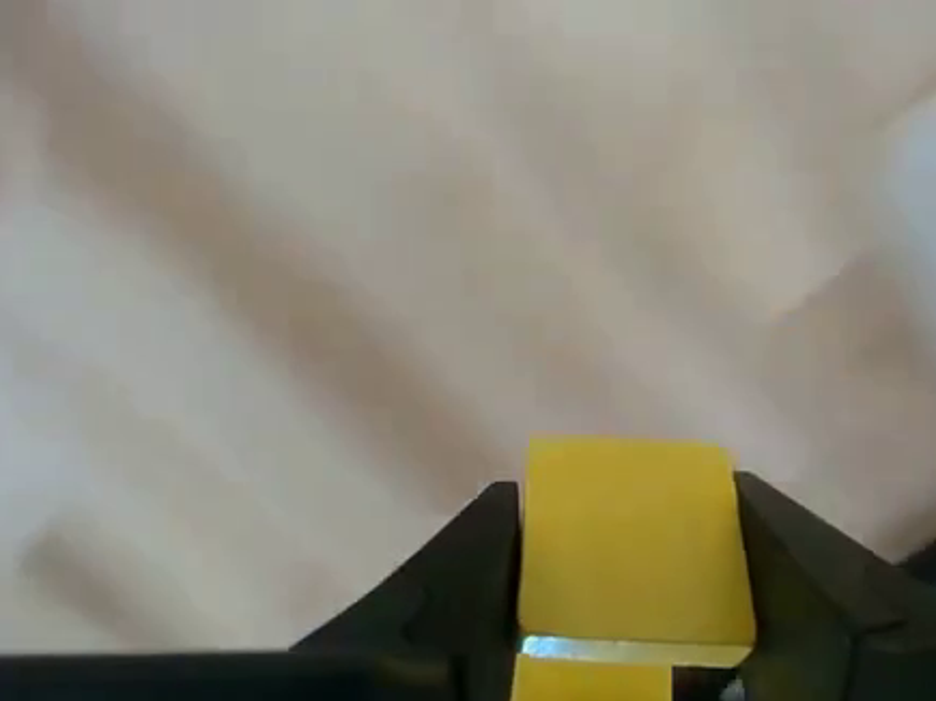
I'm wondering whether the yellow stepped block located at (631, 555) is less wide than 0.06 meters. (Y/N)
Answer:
Y
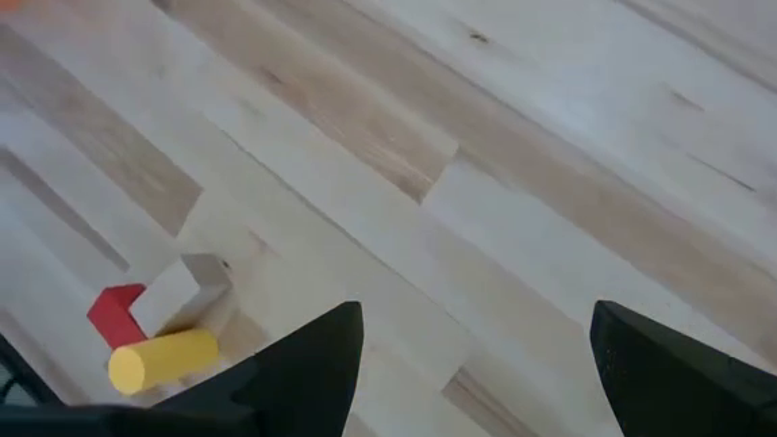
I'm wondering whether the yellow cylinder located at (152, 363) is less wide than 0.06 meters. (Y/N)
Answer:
Y
